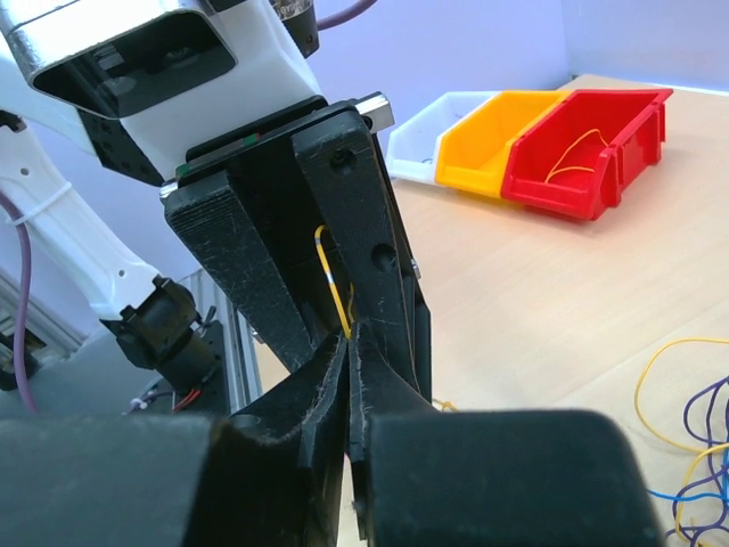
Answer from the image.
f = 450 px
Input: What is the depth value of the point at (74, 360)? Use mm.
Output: 732 mm
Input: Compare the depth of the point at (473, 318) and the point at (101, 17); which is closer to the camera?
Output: the point at (101, 17)
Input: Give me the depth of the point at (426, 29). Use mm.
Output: 723 mm
